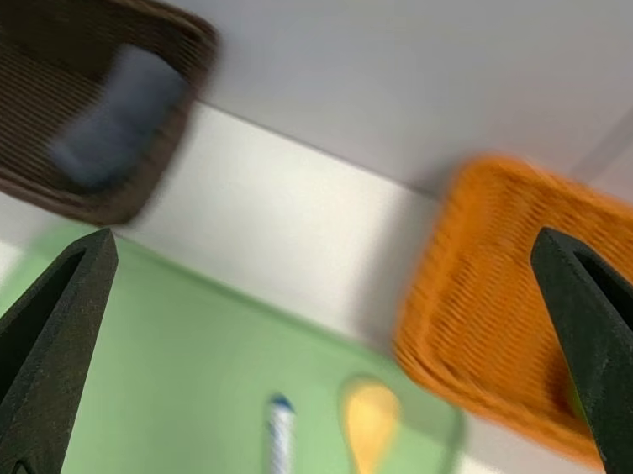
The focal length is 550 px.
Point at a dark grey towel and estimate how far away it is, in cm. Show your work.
Pixel: (100, 144)
Edge pixels: (73, 181), (162, 60)
Span in the image = sqrt((162 - 73)**2 + (181 - 60)**2) = 150 px
Real span ~ 12.4 cm
Distance = focal length * real span / span in the image = 550 * 12.4 / 150 = 45.5 cm
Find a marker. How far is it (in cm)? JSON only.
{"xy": [280, 423], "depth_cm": 40.4}
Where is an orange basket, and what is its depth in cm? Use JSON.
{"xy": [477, 348], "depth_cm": 44.5}
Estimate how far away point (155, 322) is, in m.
0.442
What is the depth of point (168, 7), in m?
0.437
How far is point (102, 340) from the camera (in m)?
0.434
